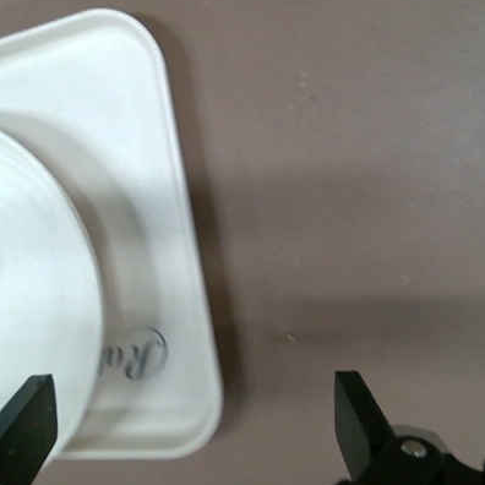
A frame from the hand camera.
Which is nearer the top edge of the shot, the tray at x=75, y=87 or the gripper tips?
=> The tray at x=75, y=87.
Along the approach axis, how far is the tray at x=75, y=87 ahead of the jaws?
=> 90 millimetres.
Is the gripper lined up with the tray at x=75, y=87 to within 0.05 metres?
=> No.
